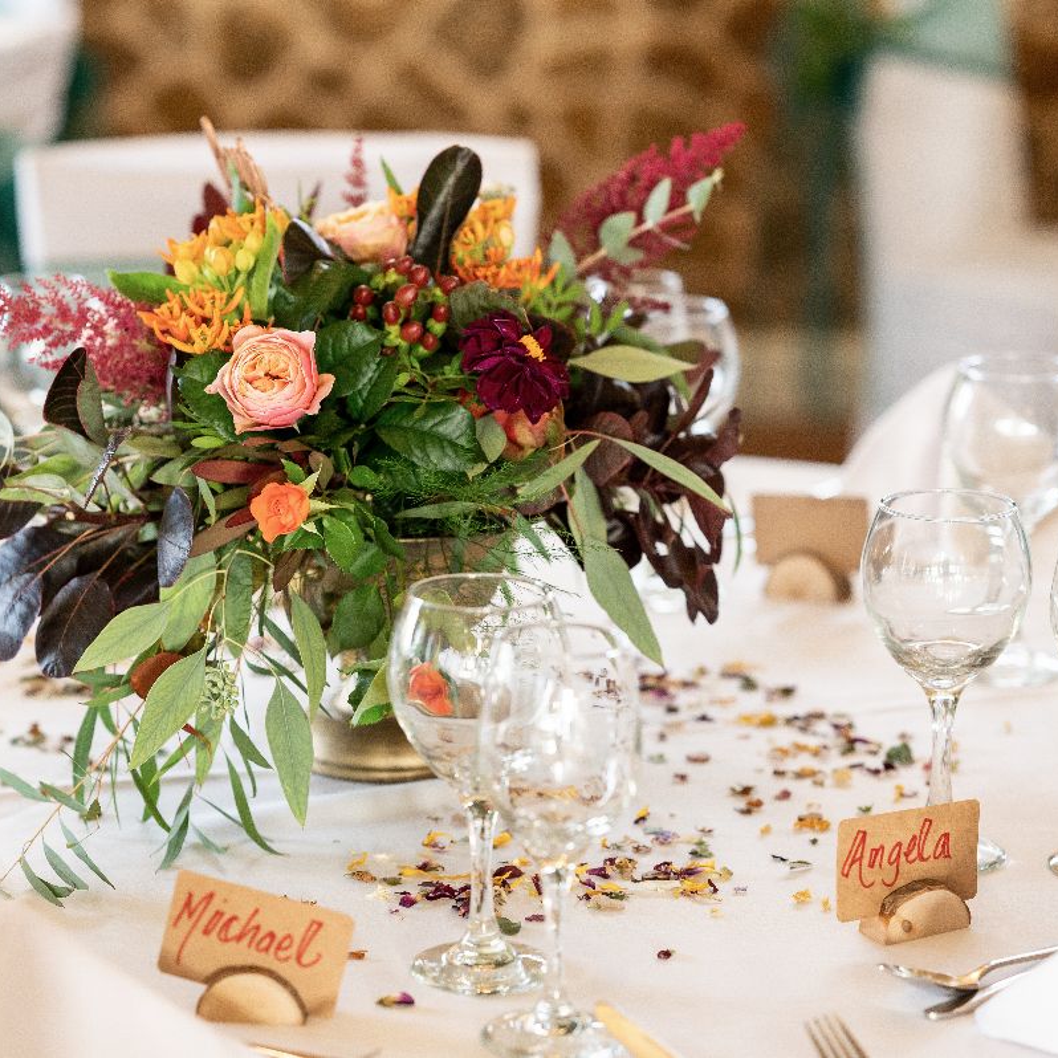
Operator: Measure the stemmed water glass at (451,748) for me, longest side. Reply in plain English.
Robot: Maybe 16.9cm.
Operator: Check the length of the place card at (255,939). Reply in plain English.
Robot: I'd guess 7.3cm.
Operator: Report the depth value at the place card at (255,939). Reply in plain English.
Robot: It's roughly 116.2cm from the lens.
